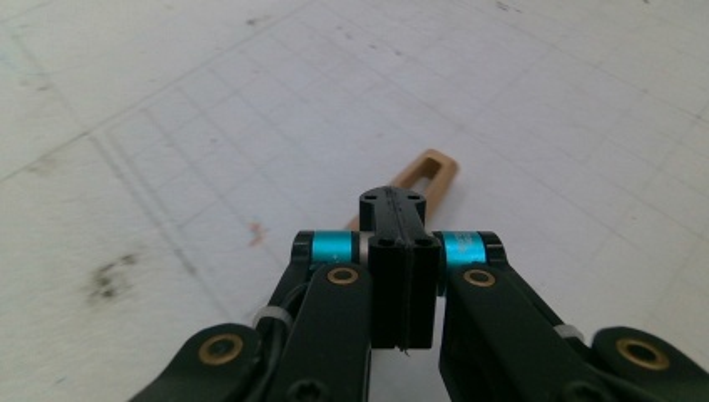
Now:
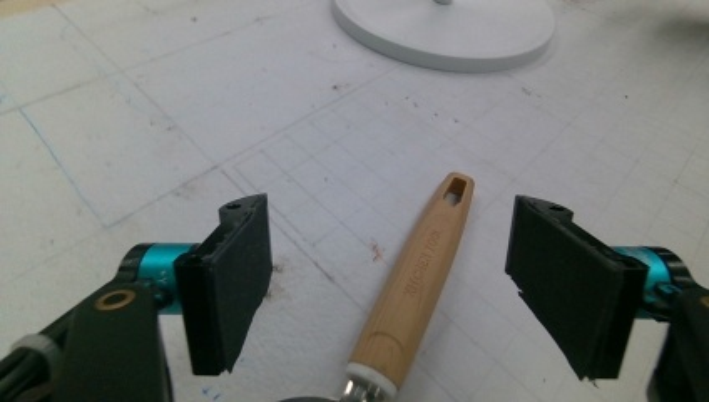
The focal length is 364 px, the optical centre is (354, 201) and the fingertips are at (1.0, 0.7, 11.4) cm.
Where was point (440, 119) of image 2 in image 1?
[377, 53]
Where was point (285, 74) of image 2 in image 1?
[193, 11]
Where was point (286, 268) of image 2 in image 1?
[141, 259]
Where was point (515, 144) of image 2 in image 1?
[473, 79]
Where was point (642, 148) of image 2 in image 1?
[657, 72]
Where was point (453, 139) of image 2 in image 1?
[389, 78]
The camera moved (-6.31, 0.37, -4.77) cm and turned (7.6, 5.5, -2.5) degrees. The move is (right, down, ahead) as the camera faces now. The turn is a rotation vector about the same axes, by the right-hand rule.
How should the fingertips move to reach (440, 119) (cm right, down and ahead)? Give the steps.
In image 1: (377, 53)
Lens distortion: small
Corrected for the turn = (377, 53) rotated by (-7.6, -5.5, 2.5) degrees = (347, 107)
Parallax in x = 347 - 440 = -93 px
Pixels from centre = 347 - 354 = -7 px
Depth = (focal length · move right - pixels from centre · move ahead) / parallax = (364 · (-6.31) - (-7) · (-4.77)) / (-93) = (-2296.84 - 33.39) / (-93) = -2330.23 / (-93) = 25.1 cm
Right of the camera = (x - centre x) · depth / focal length = (440 - 354) · 25.1 / 364 = 5.9 cm
Down from the camera = (y - centre y) · depth / focal length = (119 - 201) · 25.1 / 364 = -5.7 cm
From the fingertips = (right, down, depth) - fingertips = (5.9, -5.7, 25.1) - (1.0, 0.7, 11.4) = (4.9, -6.4, 13.7) cm
Between the fingers? no
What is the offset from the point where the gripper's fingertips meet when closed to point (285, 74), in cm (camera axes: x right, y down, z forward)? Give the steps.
In image 1: (193, 11)
Lens distortion: small
Corrected for the turn = (193, 11) rotated by (-7.6, -5.5, 2.5) degrees = (168, 54)
Parallax in x = 168 - 285 = -117 px
Pixels from centre = 168 - 354 = -186 px
Depth = (focal length · move right - pixels from centre · move ahead) / parallax = (364 · (-6.31) - (-186) · (-4.77)) / (-117) = (-2296.84 - 887.22) / (-117) = -3184.06 / (-117) = 27.2 cm
Right of the camera = (x - centre x) · depth / focal length = (285 - 354) · 27.2 / 364 = -5.2 cm
Down from the camera = (y - centre y) · depth / focal length = (74 - 201) · 27.2 / 364 = -9.5 cm
From the fingertips = (right, down, depth) - fingertips = (-5.2, -9.5, 27.2) - (1.0, 0.7, 11.4) = (-6.2, -10.2, 15.8) cm
Between the fingers? no
